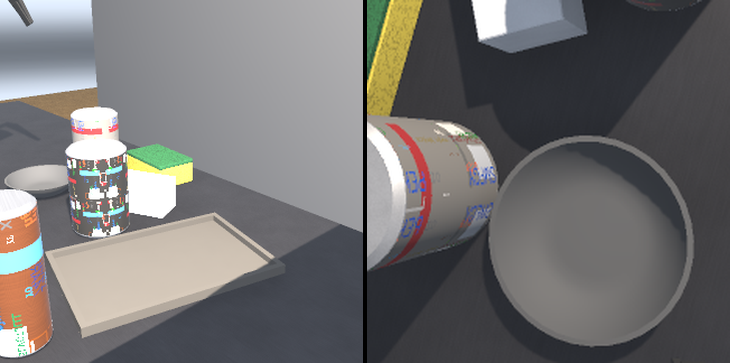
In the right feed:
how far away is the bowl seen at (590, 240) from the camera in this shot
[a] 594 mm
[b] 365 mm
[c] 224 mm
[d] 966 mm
[b] 365 mm
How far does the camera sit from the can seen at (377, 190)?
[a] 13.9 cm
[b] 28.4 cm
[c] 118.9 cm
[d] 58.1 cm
[b] 28.4 cm
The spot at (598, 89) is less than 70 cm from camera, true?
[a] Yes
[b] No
[a] Yes
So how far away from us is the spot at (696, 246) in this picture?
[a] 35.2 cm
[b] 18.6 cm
[a] 35.2 cm
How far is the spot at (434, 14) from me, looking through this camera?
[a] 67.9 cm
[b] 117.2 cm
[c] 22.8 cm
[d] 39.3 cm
[d] 39.3 cm
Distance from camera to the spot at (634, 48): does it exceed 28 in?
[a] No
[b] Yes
[a] No
